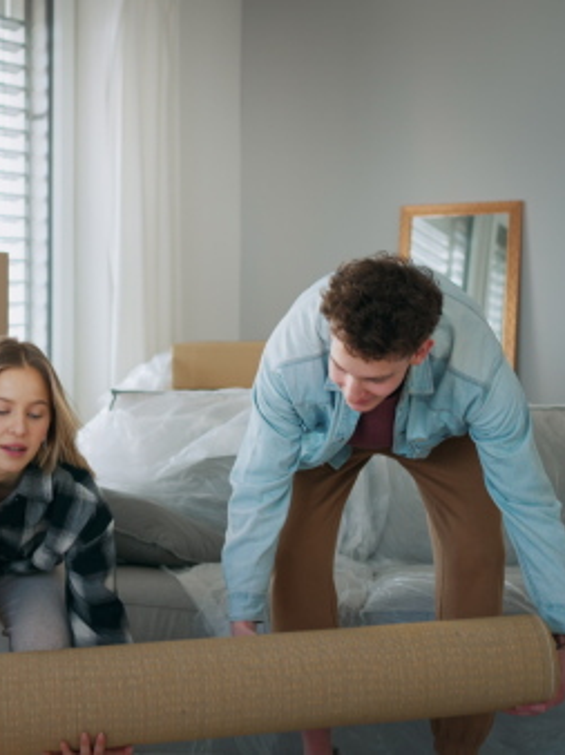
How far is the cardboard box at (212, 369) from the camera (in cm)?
402.3
